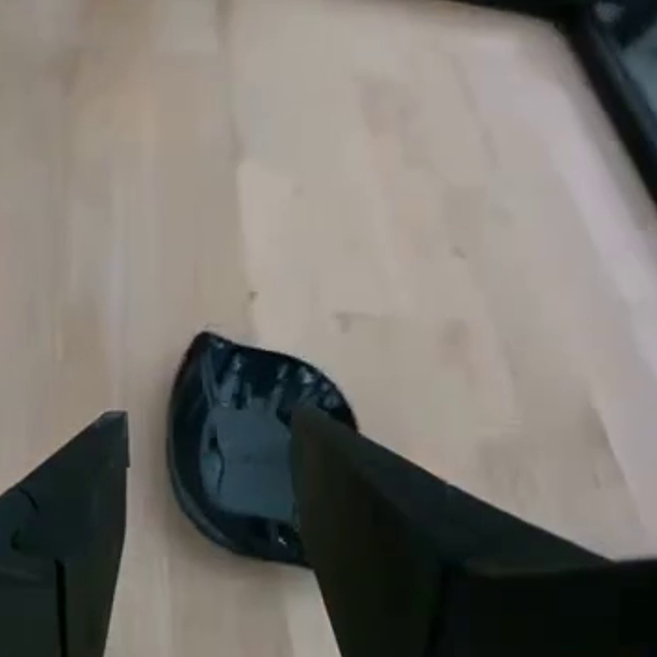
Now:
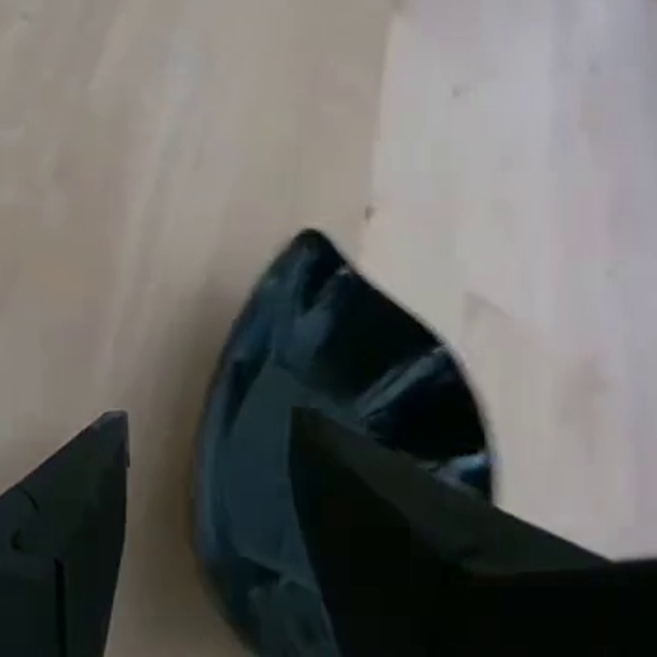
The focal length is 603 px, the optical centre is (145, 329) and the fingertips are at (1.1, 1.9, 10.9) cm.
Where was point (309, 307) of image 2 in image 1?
[220, 382]
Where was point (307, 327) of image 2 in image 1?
[224, 393]
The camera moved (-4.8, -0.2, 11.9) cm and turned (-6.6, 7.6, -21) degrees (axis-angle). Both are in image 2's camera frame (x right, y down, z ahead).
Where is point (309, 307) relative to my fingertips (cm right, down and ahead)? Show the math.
Match in image 1: (220, 382)
Lens distortion: small
With the camera's turn undone = (220, 382) rotated by (6.6, -7.6, 21) degrees = (130, 322)
Parallax in x = 130 − 309 = -179 px
Pixels from centre = 130 − 145 = -15 px
Depth = (focal length × move right − pixels from centre × move ahead) ÷ parallax = (603 × (-4.8) − (-15) × 11.9) ÷ (-179) = (-2894.4 − (-178.5)) ÷ (-179) = -2715.9 ÷ (-179) = 15.2 cm
Right of the camera = (x − centre x) × depth ÷ focal length = (309 − 145) × 15.2 ÷ 603 = 4.1 cm
Down from the camera = (y − centre y) × depth ÷ focal length = (307 − 329) × 15.2 ÷ 603 = -0.6 cm
From the fingertips = (right, down, depth) − fingertips = (4.1, -0.6, 15.2) − (1.1, 1.9, 10.9) = (3.0, -2.5, 4.3) cm
If I closed now, would that point be between the fingertips? no
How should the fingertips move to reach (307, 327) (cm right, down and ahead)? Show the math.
Match in image 1: (224, 393)
Lens distortion: small
With the camera's turn undone = (224, 393) rotated by (6.6, -7.6, 21) degrees = (130, 334)
Parallax in x = 130 − 307 = -177 px
Pixels from centre = 130 − 145 = -15 px
Depth = (focal length × move right − pixels from centre × move ahead) ÷ parallax = (603 × (-4.8) − (-15) × 11.9) ÷ (-177) = (-2894.4 − (-178.5)) ÷ (-177) = -2715.9 ÷ (-177) = 15.3 cm
Right of the camera = (x − centre x) × depth ÷ focal length = (307 − 145) × 15.3 ÷ 603 = 4.1 cm
Down from the camera = (y − centre y) × depth ÷ focal length = (327 − 329) × 15.3 ÷ 603 = -0.1 cm
From the fingertips = (right, down, depth) − fingertips = (4.1, -0.1, 15.3) − (1.1, 1.9, 10.9) = (3.0, -2.0, 4.4) cm
If I closed now, would that point be between the fingertips? no
